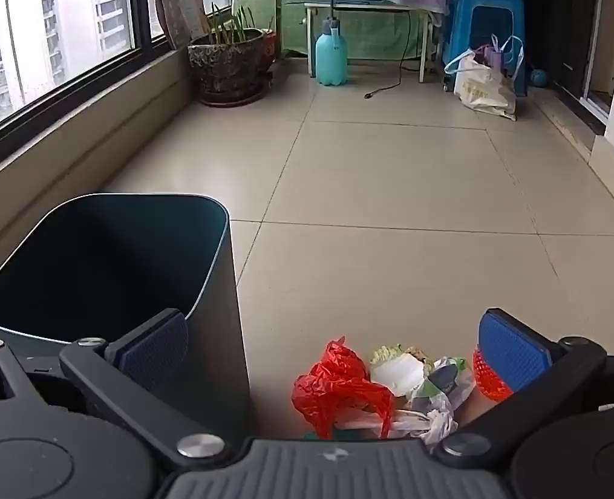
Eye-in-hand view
Give me the depth of the spot at pixel <151, 153>. -> Maybe 1197 millimetres.
What's the distance to the spot at pixel <513, 291> from the camera position? -> 719 millimetres from the camera.
Depth difference? the spot at pixel <599, 193> vs. the spot at pixel <462, 250>. -> My estimate is 157 millimetres.
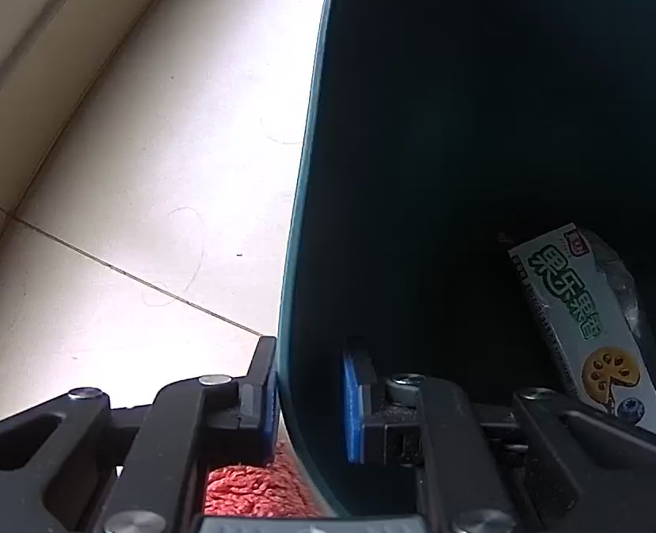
Give me the depth of the spot at pixel <485, 477>. -> Maybe 72 millimetres.
What's the distance to the spot at pixel <260, 306> from the camera position? -> 435 millimetres from the camera.
Depth difference? the spot at pixel <76, 47> vs. the spot at pixel <642, 531>. -> My estimate is 456 millimetres.
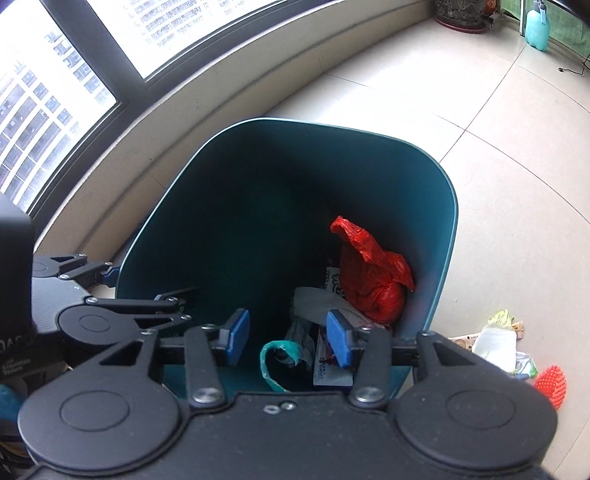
Give me the depth of the spot at pixel <366, 170>. -> Maybe 220 millimetres.
What's the distance to the spot at pixel <370, 60> from the camera position? -> 692 millimetres from the camera.
Depth difference? the spot at pixel <358, 48> vs. the spot at pixel <359, 447>. -> My estimate is 681 millimetres.
